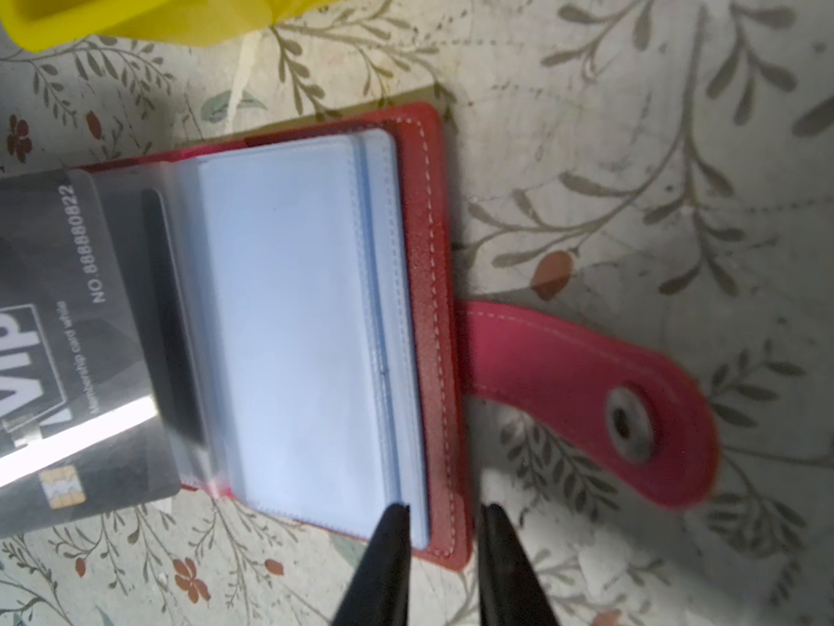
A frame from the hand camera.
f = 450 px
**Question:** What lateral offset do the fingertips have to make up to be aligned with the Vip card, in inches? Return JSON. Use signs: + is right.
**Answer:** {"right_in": -3.9}

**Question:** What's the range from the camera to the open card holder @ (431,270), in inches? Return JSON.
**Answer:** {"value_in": 3.8}

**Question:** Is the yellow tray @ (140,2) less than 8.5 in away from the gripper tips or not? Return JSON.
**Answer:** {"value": true}

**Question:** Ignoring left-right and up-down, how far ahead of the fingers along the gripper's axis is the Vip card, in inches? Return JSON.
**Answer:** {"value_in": 1.0}

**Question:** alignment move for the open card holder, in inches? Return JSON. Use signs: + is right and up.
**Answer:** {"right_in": -0.2, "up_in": 1.8}

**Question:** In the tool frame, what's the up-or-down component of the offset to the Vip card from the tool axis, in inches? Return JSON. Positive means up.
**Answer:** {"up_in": 1.0}

